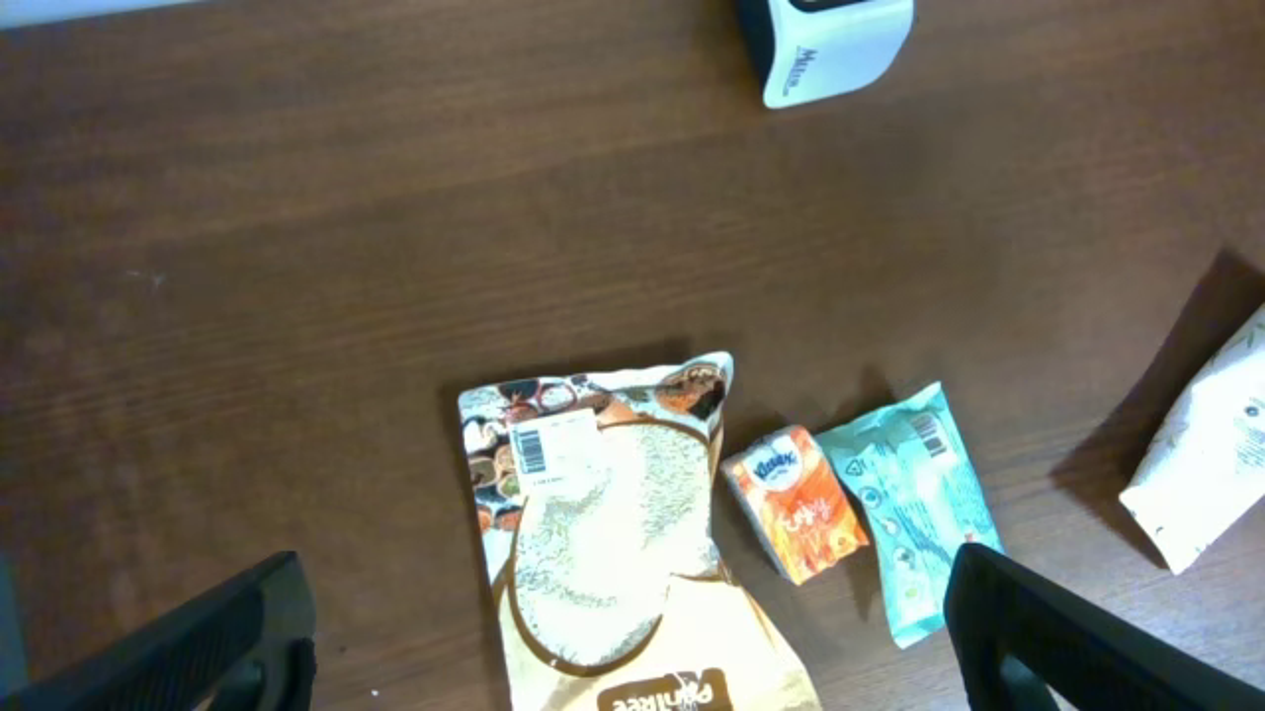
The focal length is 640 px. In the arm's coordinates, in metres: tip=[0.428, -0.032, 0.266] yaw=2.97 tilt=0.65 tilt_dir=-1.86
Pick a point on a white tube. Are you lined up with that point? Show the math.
White tube: at (1196, 484)
Going straight down, the gripper lands at: (586, 509)
Error right in the image ≈ 0.348 m
Error up in the image ≈ 0.016 m
Image right, in the arm's axes = (cos(yaw), sin(yaw)) = (cos(2.97), sin(2.97)) = (-0.985, 0.171)
Image up, in the arm's axes = (-sin(yaw), cos(yaw)) = (-0.171, -0.985)
Move = error right × image right + error up × image up = 0.348 × (-0.985, 0.171) + 0.016 × (-0.171, -0.985) = (-0.346, 0.044) m
Goal = tip + move = (0.428, -0.032) + (-0.346, 0.044) = (0.082, 0.012) m
Distance to move = √((-0.346)² + 0.044²) = 0.349 m
Lined up (within 0.02 m)? 0.349 ≥ 0.02, so no
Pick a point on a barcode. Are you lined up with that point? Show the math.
Barcode: at (924, 423)
Going straight down, the gripper lands at: (586, 509)
Error right in the image ≈ 0.188 m
Error up in the image ≈ 0.049 m
Image right, in the arm's axes = (cos(yaw), sin(yaw)) = (cos(2.97), sin(2.97)) = (-0.985, 0.171)
Image up, in the arm's axes = (-sin(yaw), cos(yaw)) = (-0.171, -0.985)
Move = error right × image right + error up × image up = 0.188 × (-0.985, 0.171) + 0.049 × (-0.171, -0.985) = (-0.194, -0.016) m
Goal = tip + move = (0.428, -0.032) + (-0.194, -0.016) = (0.234, -0.048) m
Distance to move = √((-0.194)² + (-0.016)²) = 0.195 m
Lined up (within 0.02 m)? 0.195 ≥ 0.02, so no
